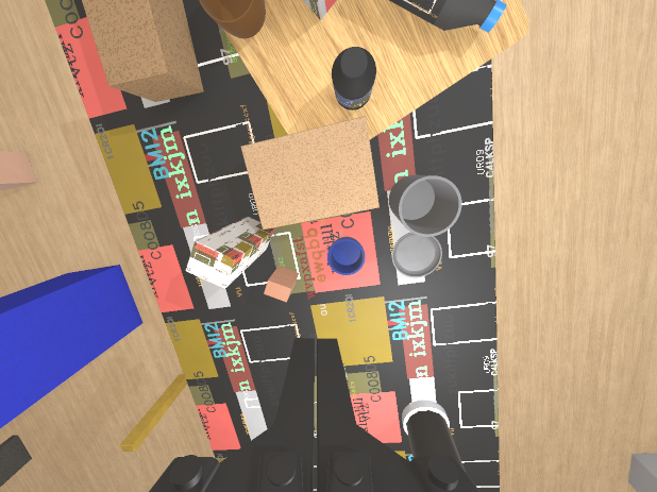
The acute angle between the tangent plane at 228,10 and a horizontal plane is 0 degrees.
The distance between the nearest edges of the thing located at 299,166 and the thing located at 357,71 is 1 inch.
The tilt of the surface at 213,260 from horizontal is 0 degrees.
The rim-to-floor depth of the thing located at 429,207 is 4 inches.
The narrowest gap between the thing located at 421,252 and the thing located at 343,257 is 2 inches.
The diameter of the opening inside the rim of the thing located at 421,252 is 3 inches.
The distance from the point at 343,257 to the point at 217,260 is 9 inches.
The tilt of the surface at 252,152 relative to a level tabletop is 0 degrees.
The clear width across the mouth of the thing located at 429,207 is 3 inches.
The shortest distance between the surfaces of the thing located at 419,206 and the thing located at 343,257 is 3 inches.
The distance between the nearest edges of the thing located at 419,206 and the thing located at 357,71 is 5 inches.
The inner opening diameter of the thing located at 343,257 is 2 inches.
